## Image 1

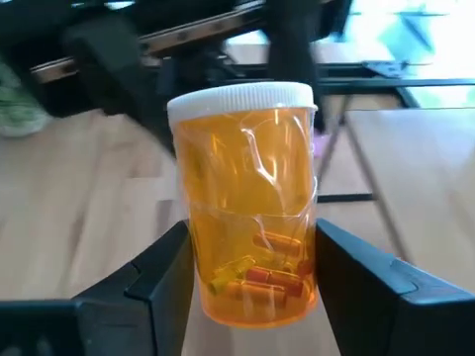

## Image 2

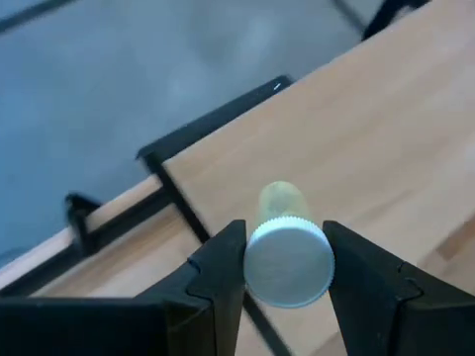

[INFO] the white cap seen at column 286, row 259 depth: 9 centimetres
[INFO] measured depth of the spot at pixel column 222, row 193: 27 centimetres
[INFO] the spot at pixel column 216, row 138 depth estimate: 29 centimetres
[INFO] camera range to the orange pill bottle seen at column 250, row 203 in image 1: 9 centimetres
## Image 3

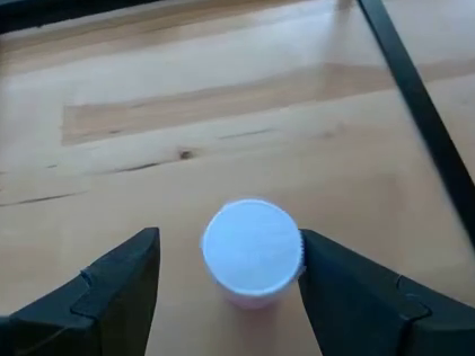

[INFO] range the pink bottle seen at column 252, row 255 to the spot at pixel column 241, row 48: 13 centimetres
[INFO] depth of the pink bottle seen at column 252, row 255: 10 centimetres
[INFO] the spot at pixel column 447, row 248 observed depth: 15 centimetres
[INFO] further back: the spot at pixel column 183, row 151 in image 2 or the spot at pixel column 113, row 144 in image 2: the spot at pixel column 113, row 144 in image 2
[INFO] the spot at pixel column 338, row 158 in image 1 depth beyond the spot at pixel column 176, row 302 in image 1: 41 centimetres
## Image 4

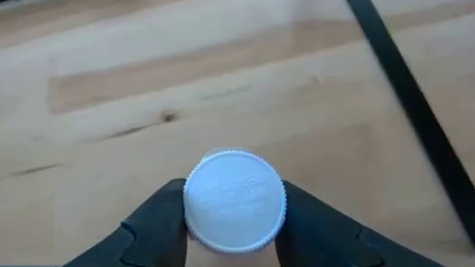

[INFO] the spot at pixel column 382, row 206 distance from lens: 16 centimetres
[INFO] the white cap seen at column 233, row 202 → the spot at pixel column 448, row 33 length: 16 centimetres
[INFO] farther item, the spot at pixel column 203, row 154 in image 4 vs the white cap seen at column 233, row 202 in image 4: the spot at pixel column 203, row 154 in image 4
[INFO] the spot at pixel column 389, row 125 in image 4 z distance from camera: 17 centimetres
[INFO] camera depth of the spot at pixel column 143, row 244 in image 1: 38 centimetres
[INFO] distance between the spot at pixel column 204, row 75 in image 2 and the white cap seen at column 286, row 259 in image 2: 142 centimetres
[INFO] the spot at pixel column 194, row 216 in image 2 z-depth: 27 centimetres
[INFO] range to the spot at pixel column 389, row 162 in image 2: 28 centimetres
